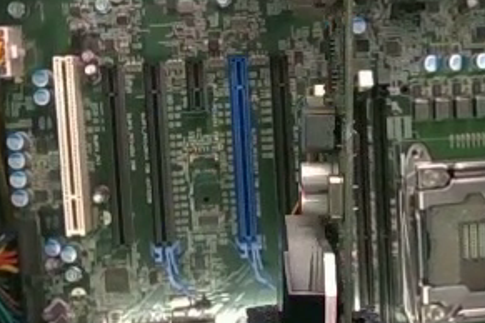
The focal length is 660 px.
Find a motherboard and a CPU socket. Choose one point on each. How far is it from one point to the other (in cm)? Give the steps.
Motherboard: pixel (172, 122), depth ~ 32.3 cm
CPU socket: pixel (472, 217), depth ~ 33.3 cm
Difference across the image ~ 15.8 cm
Depth difference = 33.3 - 32.3 = 1.0 cm
Distance = sqrt(difference across the image**2 + depth difference**2) = sqrt(15.8**2 + 1.0**2) = 15.8 cm
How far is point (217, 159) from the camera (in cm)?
32.6
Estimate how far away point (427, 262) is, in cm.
33.3
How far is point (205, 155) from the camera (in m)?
0.325
